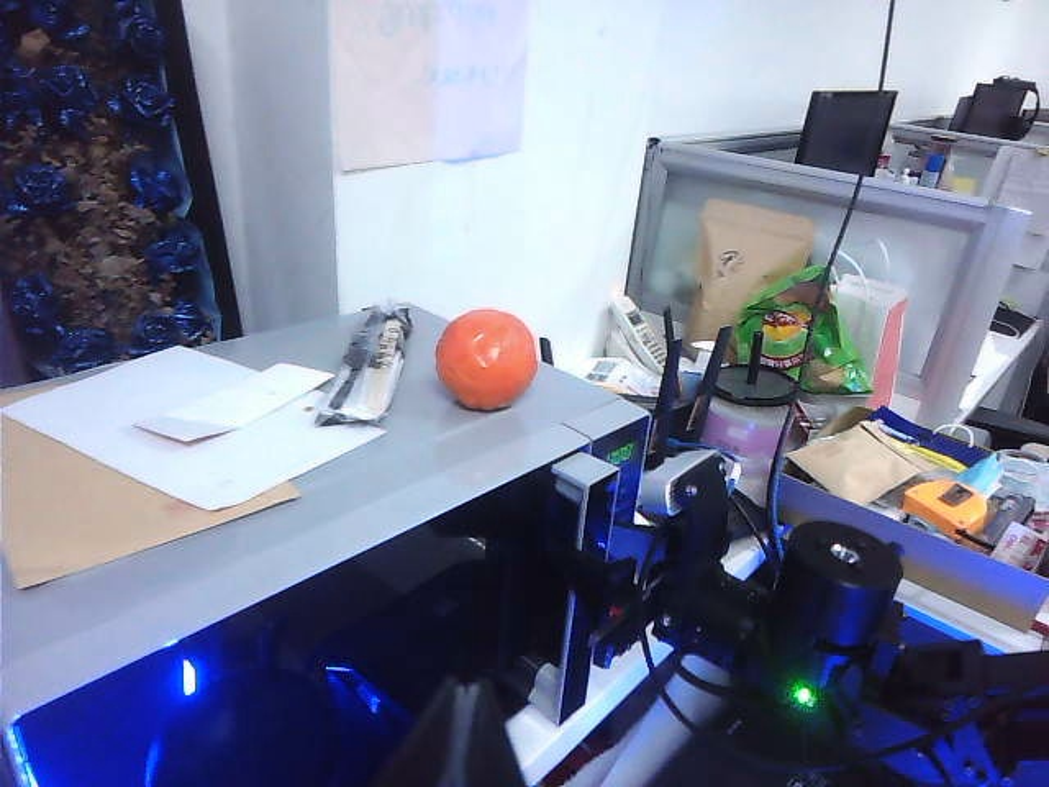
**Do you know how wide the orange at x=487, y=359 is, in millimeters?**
75

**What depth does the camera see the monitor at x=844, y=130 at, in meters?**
1.627

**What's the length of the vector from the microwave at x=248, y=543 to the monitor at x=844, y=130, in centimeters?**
161.6

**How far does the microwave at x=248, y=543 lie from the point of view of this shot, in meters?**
0.400

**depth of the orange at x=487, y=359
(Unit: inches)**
20.7

